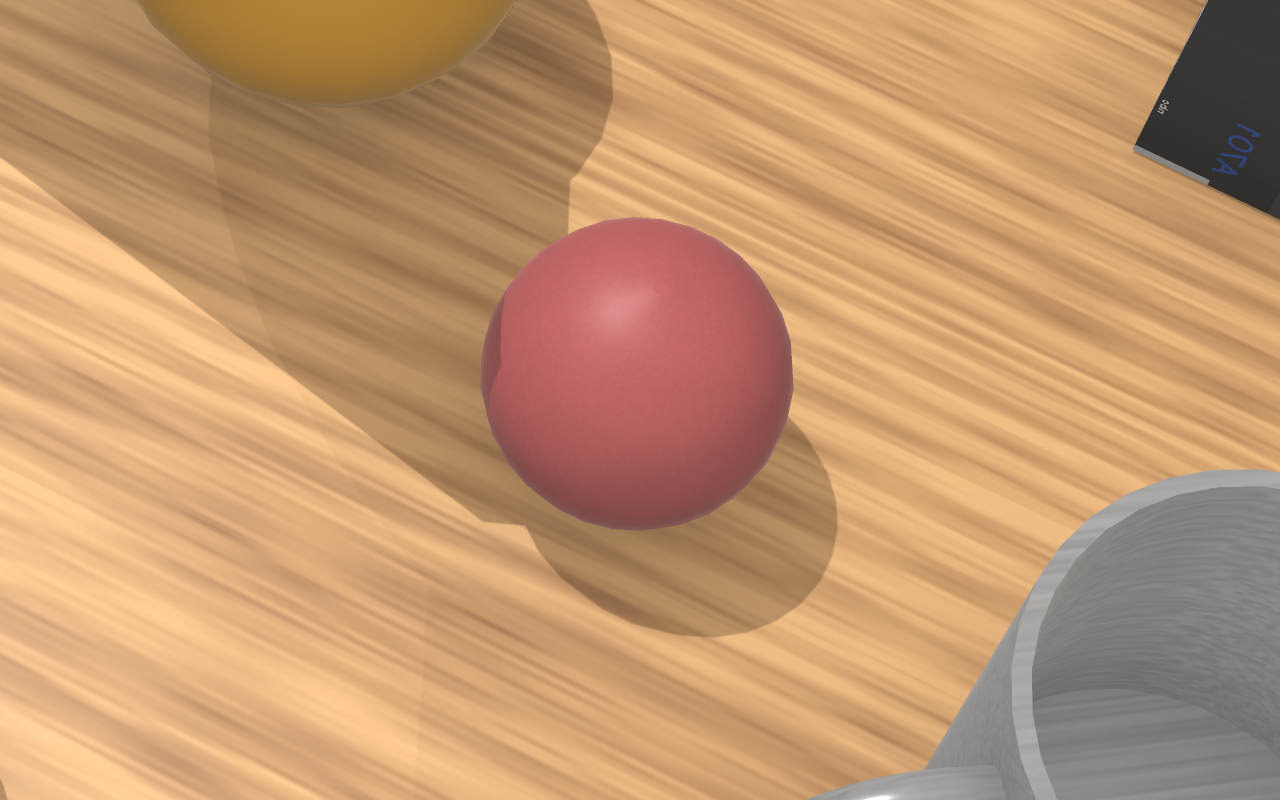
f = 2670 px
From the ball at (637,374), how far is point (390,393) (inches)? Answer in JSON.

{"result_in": 2.6}

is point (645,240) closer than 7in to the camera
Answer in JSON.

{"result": false}

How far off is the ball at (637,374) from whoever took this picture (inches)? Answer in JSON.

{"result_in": 17.0}

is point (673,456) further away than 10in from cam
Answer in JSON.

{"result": true}

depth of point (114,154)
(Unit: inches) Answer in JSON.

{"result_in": 19.6}

